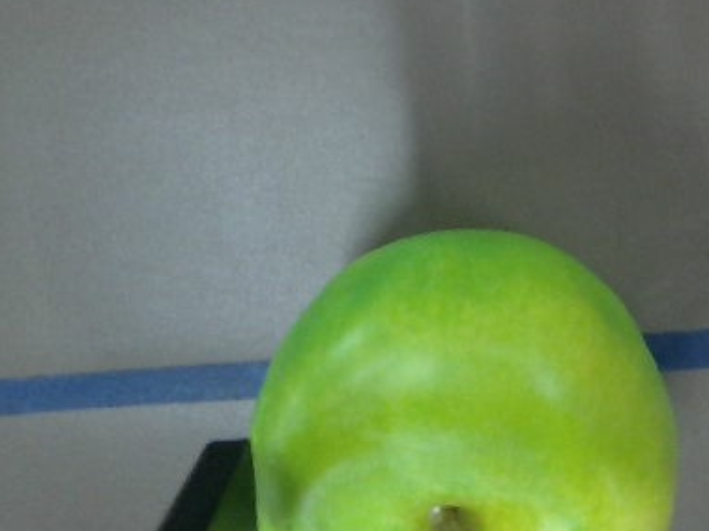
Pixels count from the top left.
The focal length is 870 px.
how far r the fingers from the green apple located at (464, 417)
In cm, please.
about 2.6 cm
